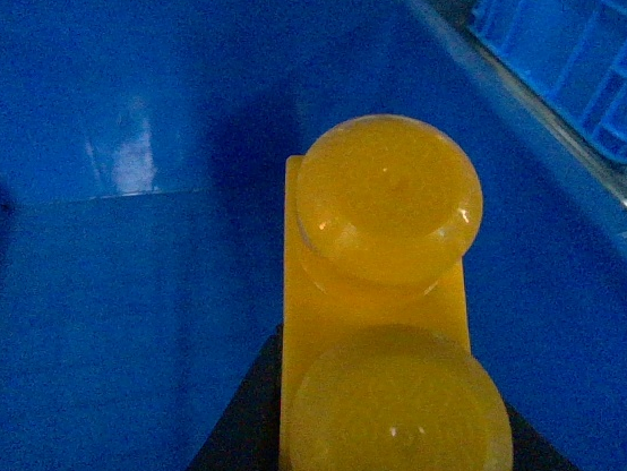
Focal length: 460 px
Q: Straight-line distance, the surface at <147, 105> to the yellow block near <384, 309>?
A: about 0.32 m
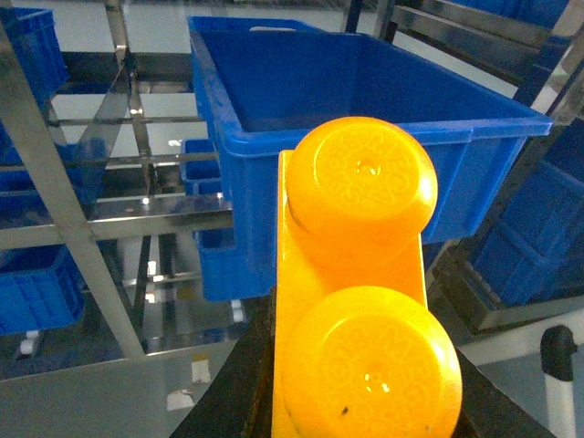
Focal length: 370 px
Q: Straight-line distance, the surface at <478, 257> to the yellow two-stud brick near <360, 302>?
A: about 1.02 m
